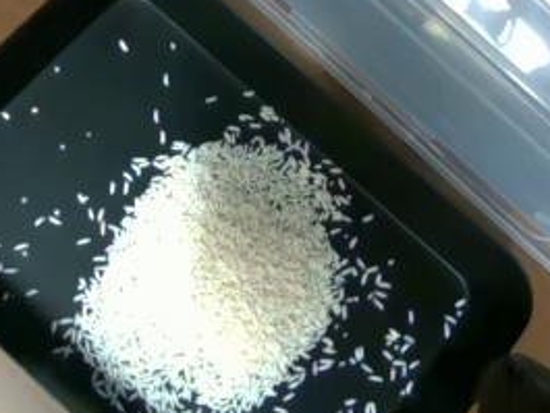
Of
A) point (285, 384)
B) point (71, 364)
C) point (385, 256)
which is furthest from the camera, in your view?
point (385, 256)

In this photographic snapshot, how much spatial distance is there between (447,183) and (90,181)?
0.623 feet

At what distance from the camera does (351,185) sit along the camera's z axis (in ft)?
1.197

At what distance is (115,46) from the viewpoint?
34.5 centimetres

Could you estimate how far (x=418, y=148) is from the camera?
14.74 inches

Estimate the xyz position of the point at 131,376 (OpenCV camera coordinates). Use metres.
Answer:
(-0.069, 0.081, 0.323)

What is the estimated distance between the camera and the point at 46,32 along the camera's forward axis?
1.068 ft

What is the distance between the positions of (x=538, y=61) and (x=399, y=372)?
0.640ft

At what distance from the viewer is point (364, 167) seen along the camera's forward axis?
0.363 m

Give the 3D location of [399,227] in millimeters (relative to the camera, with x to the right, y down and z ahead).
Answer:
(64, 10, 368)

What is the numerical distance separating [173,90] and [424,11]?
134 millimetres

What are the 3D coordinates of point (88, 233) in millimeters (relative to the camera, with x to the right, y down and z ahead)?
(-93, 13, 328)

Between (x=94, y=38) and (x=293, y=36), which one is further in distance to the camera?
(x=293, y=36)

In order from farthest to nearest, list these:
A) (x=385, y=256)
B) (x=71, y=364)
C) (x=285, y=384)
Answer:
(x=385, y=256) > (x=285, y=384) > (x=71, y=364)

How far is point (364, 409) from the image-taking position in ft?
1.142

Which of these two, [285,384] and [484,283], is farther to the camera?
[484,283]

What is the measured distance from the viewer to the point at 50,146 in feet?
1.081

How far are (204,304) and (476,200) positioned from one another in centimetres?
15.7

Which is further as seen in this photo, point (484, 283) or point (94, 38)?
point (484, 283)

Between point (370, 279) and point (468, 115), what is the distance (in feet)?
0.313

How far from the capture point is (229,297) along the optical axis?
33.9 cm

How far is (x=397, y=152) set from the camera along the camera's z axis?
36.5 centimetres

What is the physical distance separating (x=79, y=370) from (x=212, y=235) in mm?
91
